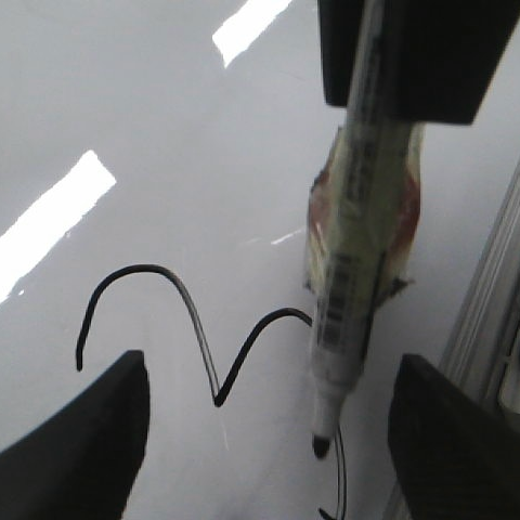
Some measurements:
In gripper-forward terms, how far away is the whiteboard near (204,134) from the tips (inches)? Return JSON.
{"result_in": 6.5}
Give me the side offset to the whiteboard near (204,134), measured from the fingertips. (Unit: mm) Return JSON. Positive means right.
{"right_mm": -30}
